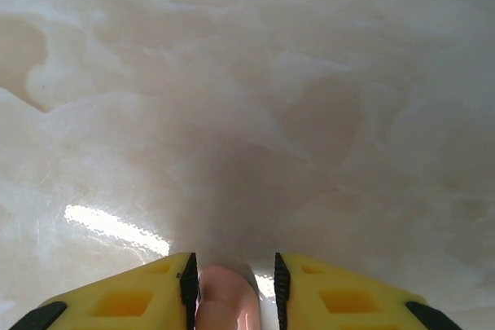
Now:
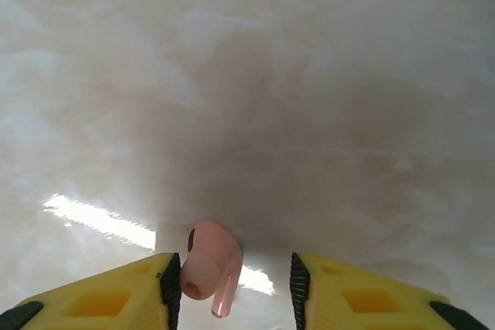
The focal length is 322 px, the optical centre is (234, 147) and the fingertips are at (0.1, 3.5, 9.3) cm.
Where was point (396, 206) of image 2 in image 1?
[487, 252]
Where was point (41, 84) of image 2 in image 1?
[123, 124]
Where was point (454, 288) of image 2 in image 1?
out of view
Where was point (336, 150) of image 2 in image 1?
[427, 194]
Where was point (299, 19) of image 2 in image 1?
[391, 63]
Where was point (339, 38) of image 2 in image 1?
[433, 82]
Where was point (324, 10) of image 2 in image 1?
[418, 53]
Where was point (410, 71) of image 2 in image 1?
out of view
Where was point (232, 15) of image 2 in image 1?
[322, 57]
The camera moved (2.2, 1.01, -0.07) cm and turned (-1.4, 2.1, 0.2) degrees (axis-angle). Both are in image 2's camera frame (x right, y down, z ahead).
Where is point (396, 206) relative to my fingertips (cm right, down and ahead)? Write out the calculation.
Match in image 1: (487, 252)
Lens distortion: small
Corrected for the turn = (487, 252) rotated by (1.4, -2.1, -0.2) degrees = (467, 240)
Disparity in x = 467 - 396 = 71 px
Pixels from centre = 467 - 234 = 233 px
Depth = (focal length · move right - pixels from centre · move ahead) / disparity = (322 · 2.2 - 233 · (-0.07)) / 71 = (708.4 - (-16.31)) / 71 = 724.71 / 71 = 10.2 cm
Right of the camera = (x - centre x) · depth / focal length = (396 - 234) · 10.2 / 322 = 5.1 cm
Down from the camera = (y - centre y) · depth / focal length = (206 - 147) · 10.2 / 322 = 1.9 cm
From the fingertips = (right, down, depth) - fingertips = (5.1, 1.9, 10.2) - (0.1, 3.5, 9.3) = (5.0, -1.6, 0.9) cm
Is that point where the fingertips would close? no
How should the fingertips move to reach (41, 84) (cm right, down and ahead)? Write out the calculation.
Match in image 1: (123, 124)
Lens distortion: small
Corrected for the turn = (123, 124) rotated by (1.4, -2.1, -0.2) degrees = (109, 116)
Disparity in x = 109 - 41 = 68 px
Pixels from centre = 109 - 234 = -125 px
Depth = (focal length · move right - pixels from centre · move ahead) / disparity = (322 · 2.2 - (-125) · (-0.07)) / 68 = (708.4 - 8.75) / 68 = 699.65 / 68 = 10.3 cm
Right of the camera ≈ -6.3 cm
Down from the camera ≈ -2.1 cm
From the fingertips = (right, down, depth) - fingertips = (-6.3, -2.1, 10.3) - (0.1, 3.5, 9.3) = (-6.4, -5.6, 1.0) cm
Is that point where the fingertips would close? no
